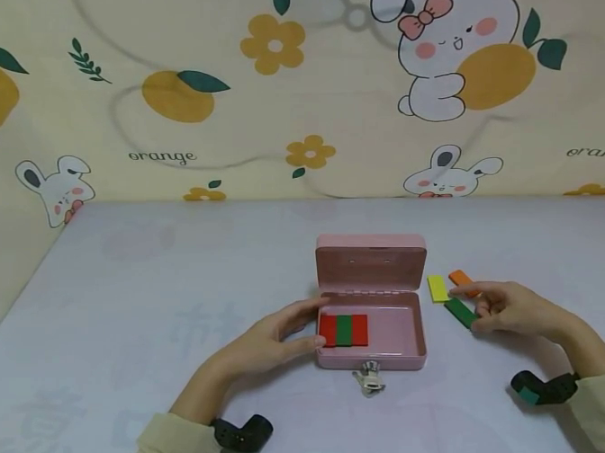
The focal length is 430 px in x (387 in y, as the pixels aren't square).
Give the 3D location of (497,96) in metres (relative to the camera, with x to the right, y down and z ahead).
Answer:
(0.234, -0.173, 0.499)

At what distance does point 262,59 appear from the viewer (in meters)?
0.47

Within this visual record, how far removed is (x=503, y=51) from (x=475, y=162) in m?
0.20

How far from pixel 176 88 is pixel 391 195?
14.60 inches

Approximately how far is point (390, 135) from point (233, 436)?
0.43m

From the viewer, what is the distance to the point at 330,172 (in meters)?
0.65

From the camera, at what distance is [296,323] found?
0.53 m

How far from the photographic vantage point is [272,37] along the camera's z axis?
1.466 feet

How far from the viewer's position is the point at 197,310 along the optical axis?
57.8cm

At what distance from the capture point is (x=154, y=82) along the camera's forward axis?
1.681 ft

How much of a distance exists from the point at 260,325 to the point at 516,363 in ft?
0.96

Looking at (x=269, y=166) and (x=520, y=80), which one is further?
(x=269, y=166)

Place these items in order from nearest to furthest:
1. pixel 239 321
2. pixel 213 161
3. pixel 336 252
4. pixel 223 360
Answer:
pixel 223 360
pixel 336 252
pixel 239 321
pixel 213 161

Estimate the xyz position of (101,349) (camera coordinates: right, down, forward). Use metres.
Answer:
(-0.247, 0.167, 0.549)

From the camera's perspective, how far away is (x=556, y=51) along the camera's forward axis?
0.45 metres

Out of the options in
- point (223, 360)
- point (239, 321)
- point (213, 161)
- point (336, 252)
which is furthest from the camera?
point (213, 161)

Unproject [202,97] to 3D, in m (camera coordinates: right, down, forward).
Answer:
(-0.121, -0.175, 0.524)

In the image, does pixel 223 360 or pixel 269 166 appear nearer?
pixel 223 360

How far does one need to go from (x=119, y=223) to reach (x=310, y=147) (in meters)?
0.34

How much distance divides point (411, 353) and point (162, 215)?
45.5 centimetres

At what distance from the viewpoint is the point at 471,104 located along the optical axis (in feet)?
1.68

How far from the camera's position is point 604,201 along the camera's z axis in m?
0.67

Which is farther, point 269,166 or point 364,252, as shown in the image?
point 269,166
